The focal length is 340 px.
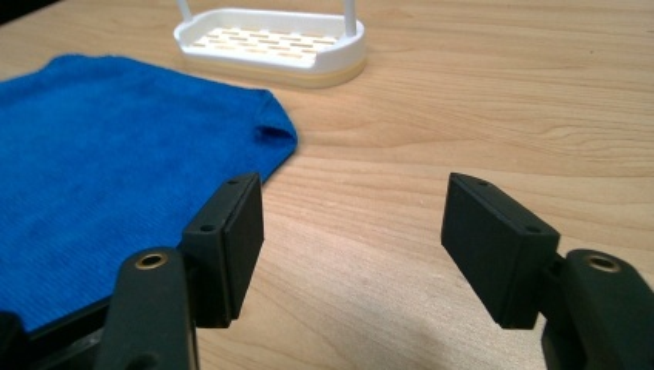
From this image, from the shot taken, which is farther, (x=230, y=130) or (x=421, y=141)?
(x=230, y=130)

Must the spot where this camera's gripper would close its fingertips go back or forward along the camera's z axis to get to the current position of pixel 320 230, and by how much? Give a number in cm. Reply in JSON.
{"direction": "forward", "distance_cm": 4.4}

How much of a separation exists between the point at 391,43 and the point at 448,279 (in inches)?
8.15

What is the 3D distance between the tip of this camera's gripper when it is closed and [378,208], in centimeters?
5.1

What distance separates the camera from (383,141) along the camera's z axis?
0.19m

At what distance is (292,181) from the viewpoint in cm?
17.9

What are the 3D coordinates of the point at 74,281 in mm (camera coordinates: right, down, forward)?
(-117, 45, 154)

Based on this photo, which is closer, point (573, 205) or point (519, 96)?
point (573, 205)

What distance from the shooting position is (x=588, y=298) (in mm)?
55

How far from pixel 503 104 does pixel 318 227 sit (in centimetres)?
13.9

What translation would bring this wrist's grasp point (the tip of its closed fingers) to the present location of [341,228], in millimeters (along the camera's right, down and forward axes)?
(-2, 14, 43)

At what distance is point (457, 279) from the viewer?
0.13 meters

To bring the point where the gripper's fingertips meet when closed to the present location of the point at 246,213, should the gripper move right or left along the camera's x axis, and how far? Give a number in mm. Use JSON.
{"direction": "left", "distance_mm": 29}

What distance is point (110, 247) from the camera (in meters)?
0.17

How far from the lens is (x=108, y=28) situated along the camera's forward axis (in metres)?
0.38

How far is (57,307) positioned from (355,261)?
13.1 centimetres

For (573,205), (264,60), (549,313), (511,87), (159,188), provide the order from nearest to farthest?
(549,313)
(573,205)
(159,188)
(511,87)
(264,60)

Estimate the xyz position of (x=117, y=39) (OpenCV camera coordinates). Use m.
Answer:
(-0.223, -0.156, 0.356)

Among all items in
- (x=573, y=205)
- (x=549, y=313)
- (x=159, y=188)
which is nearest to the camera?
(x=549, y=313)

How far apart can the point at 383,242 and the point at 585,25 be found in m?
0.25

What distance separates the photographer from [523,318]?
7.2cm

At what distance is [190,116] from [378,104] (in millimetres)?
129

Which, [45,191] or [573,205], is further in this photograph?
[45,191]

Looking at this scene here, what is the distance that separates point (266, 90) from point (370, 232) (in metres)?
0.13

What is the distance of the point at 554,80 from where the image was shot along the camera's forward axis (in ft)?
0.70

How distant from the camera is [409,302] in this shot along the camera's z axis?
12.9 centimetres

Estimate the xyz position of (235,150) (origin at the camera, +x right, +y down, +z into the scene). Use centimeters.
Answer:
(-5.5, -2.1, 20.2)
